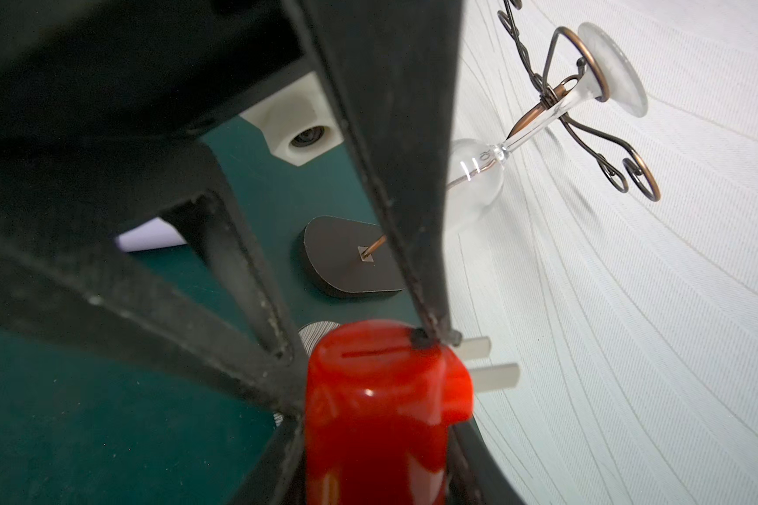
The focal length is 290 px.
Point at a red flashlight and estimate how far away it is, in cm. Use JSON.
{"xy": [372, 413], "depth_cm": 6.7}
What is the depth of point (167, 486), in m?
0.213
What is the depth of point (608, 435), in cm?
37.8
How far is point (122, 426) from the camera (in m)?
0.213
